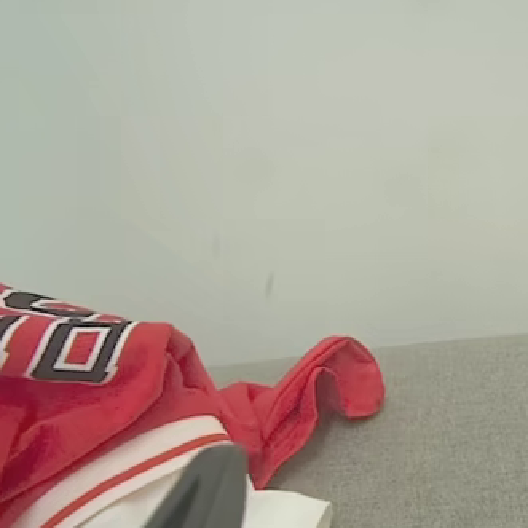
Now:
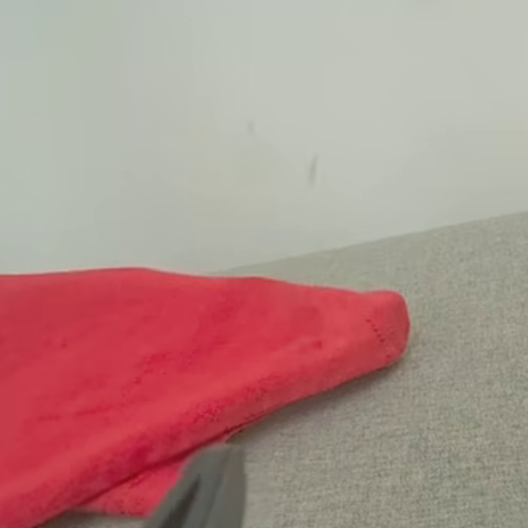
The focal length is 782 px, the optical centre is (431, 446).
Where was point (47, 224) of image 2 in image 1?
hidden
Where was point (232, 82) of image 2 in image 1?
[203, 199]
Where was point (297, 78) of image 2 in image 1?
[263, 202]
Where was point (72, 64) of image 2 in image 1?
[56, 171]
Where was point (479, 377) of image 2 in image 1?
[399, 499]
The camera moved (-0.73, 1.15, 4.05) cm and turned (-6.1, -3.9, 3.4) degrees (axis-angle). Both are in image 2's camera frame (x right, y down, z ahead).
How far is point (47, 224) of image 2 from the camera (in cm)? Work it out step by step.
Same point in image 1: hidden, so can't triangulate
Depth by eye ≈ 57.1 cm
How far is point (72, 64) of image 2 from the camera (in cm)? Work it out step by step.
Same point in image 1: (56, 171)
Lens distortion: too large to triangulate
Depth by eye ≈ 50.8 cm
